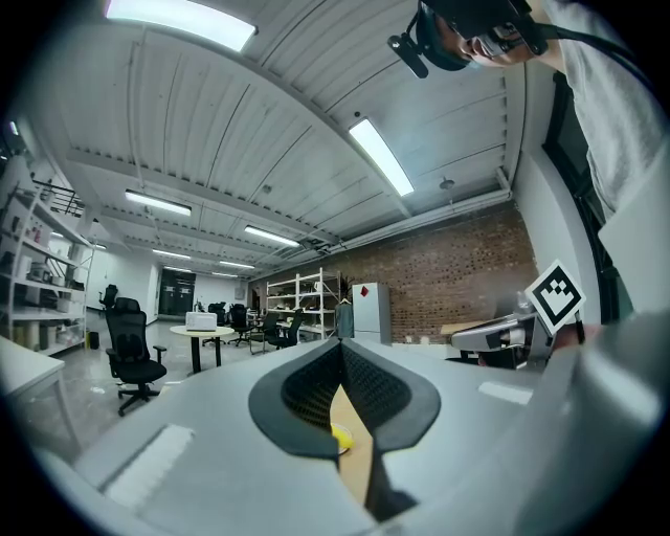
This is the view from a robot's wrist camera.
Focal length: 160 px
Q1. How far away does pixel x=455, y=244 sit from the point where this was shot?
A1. 2.33 meters

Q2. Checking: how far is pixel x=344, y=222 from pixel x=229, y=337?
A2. 4.73 meters

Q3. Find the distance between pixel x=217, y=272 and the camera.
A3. 4.55 meters

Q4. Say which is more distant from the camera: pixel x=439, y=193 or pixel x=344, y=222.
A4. Pixel x=344, y=222

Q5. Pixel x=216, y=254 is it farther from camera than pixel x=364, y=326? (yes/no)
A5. Yes

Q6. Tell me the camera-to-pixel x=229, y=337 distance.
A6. 4.01 meters

